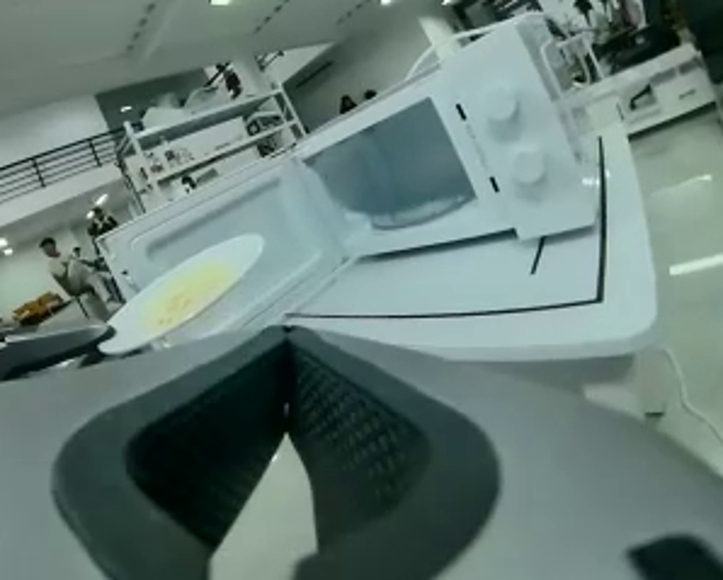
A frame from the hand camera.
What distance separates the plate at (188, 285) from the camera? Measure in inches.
11 inches.

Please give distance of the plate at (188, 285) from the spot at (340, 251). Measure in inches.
The distance is about 17 inches.

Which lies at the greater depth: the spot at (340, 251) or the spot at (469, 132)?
That would be the spot at (340, 251).

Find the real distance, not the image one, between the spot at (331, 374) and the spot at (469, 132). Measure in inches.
The distance is about 16 inches.

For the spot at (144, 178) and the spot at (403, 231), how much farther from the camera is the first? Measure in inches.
The spot at (144, 178) is farther by 80 inches.

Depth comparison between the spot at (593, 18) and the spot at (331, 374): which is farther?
I think the spot at (593, 18).

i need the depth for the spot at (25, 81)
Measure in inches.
It's about 76 inches away.

